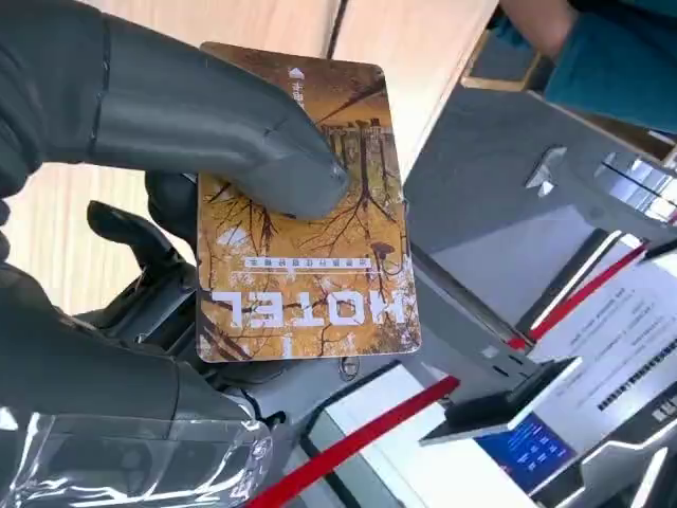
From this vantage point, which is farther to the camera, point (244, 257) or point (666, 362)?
point (666, 362)

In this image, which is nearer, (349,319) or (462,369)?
(349,319)

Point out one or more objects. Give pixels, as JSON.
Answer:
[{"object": "card", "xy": [307, 228]}]

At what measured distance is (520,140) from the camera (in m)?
2.722

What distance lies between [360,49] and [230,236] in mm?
345

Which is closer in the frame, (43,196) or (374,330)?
(374,330)

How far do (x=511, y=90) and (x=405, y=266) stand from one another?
2.430 meters

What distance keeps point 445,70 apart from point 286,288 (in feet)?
1.527

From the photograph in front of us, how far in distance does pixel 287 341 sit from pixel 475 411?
1.297m

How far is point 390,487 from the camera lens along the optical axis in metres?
2.986

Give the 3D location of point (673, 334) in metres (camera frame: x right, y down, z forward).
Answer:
(3.861, 0.936, 5.364)

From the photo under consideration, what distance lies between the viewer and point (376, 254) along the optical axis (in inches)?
4.61

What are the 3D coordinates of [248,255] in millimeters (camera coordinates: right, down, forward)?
(-21, 0, 107)

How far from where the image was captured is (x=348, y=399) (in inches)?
140.94

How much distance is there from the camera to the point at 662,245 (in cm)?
278.0

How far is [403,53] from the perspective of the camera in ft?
1.454

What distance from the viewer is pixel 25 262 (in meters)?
0.310

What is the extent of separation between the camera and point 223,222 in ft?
0.351
